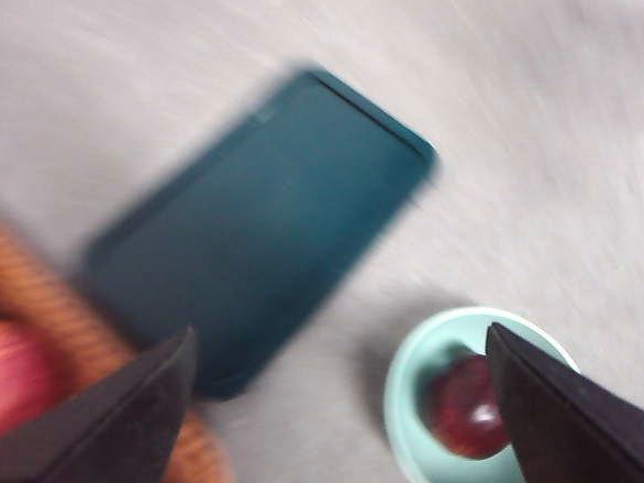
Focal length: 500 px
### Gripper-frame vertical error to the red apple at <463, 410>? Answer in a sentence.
In the end effector's frame, the vertical correction needed to align with the red apple at <463, 410> is 134 mm down.

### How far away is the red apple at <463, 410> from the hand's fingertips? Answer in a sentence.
The separation between the fingertips and the red apple at <463, 410> measures 198 mm.

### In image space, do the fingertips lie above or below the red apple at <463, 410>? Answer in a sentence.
In the image, the fingertips are above the red apple at <463, 410>.

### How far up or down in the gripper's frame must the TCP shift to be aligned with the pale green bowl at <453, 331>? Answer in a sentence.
For the arm to point straight at the pale green bowl at <453, 331>, its up/down shift in the end effector's frame is 129 mm down.

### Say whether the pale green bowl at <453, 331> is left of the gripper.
no

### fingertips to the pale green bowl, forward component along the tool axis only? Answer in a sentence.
In the gripper's forward direction, the gap from the tips to the pale green bowl measures 202 mm.

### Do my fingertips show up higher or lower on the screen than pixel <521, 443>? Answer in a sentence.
The fingertips are higher in the camera image.

